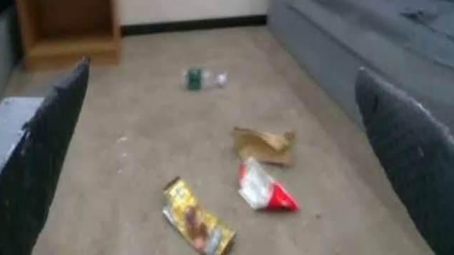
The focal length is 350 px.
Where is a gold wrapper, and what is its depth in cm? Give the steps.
Position in the image: (210, 237)
Edges: (164, 189), (226, 252)
Apparent size = sqrt((226 - 164)^2 + (252 - 189)^2) = 88 px
Physical size: about 20.5 cm
Distance from the camera = focal length * physical size / apparent size = 350 * 20.5 / 88 = 81.5 cm
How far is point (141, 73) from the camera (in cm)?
151.9
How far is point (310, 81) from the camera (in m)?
1.440
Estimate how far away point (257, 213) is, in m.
0.860
